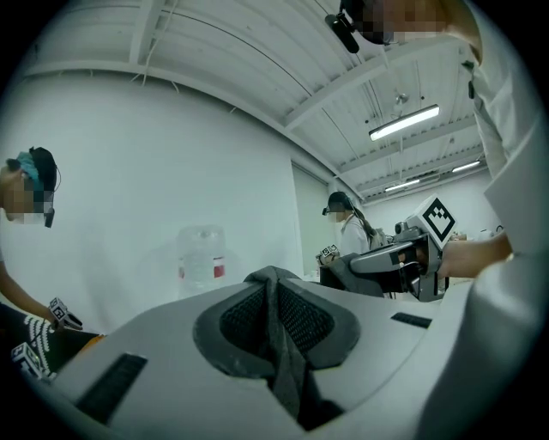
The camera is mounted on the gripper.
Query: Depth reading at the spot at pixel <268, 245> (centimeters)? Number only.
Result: 123
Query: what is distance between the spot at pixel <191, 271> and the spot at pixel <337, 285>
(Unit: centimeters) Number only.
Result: 64
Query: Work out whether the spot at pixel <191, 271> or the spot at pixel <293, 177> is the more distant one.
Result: spot at pixel <293, 177>
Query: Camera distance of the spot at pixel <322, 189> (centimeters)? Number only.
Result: 273
